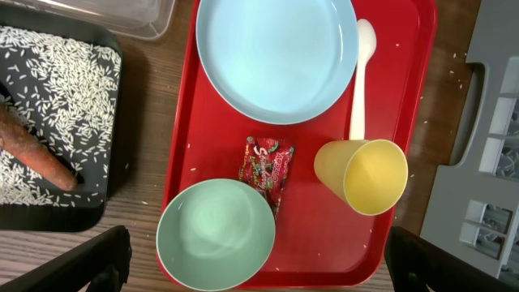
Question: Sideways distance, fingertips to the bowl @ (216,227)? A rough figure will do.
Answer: left by 5 cm

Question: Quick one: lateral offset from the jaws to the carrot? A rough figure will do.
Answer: left by 21 cm

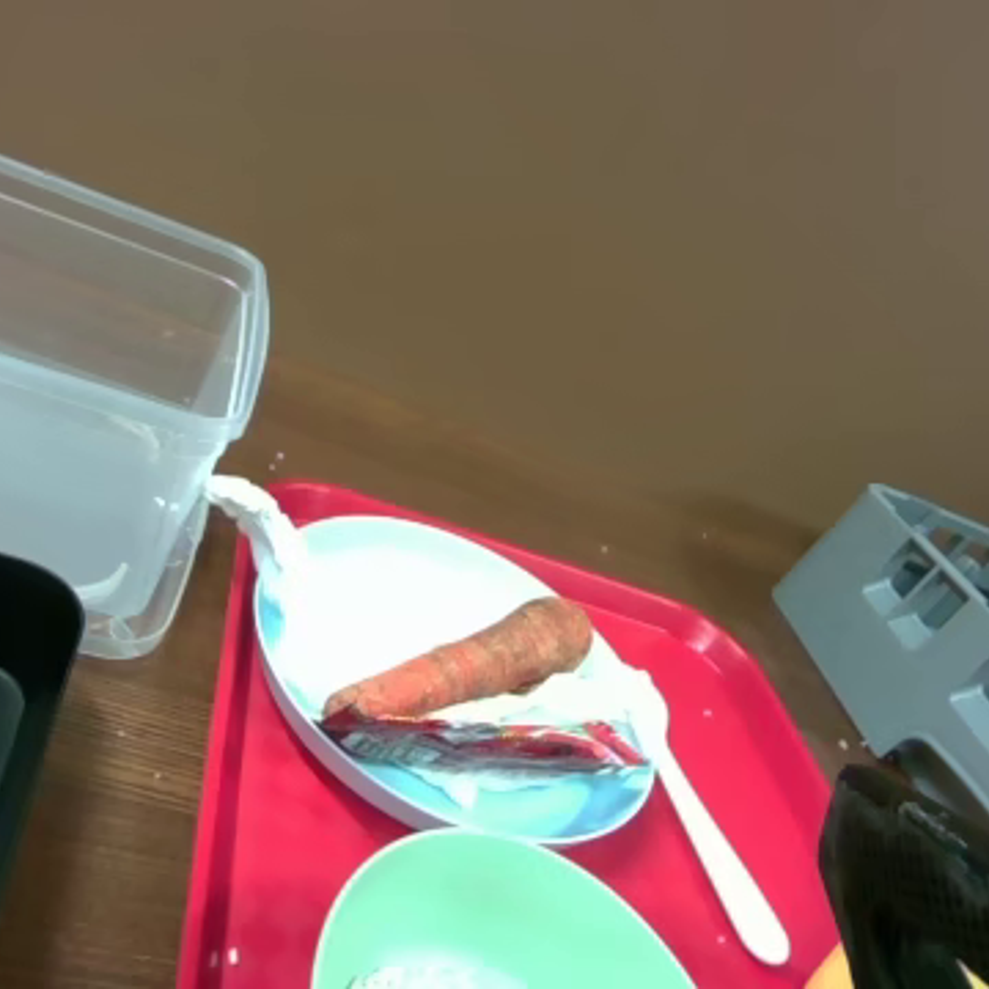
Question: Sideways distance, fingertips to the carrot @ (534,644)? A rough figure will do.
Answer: right by 6 cm

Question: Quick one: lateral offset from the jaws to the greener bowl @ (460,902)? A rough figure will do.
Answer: right by 2 cm

